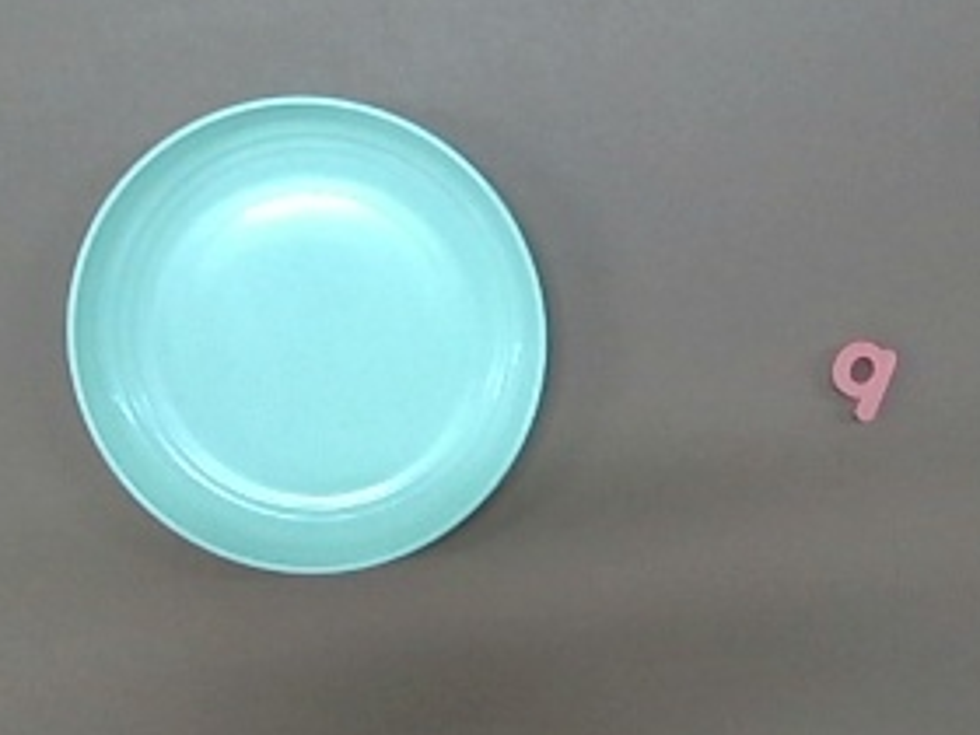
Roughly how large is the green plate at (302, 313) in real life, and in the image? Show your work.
Actual size ~ 19.7 cm
Opposite edges: (199, 121), (412, 547)
Size in the image = sqrt((412 - 199)**2 + (547 - 121)**2) = 476 px
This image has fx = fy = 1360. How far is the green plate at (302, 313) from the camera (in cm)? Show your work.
Depth = focal length * actual size / size in the image = 1360 * 19.7 / 476 = 56.3 cm
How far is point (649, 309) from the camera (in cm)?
58.1
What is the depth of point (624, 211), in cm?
57.5
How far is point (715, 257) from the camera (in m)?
0.577
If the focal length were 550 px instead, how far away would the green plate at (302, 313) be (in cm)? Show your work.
Depth = focal length * actual size / size in the image = 550 * 19.7 / 476 = 22.8 cm
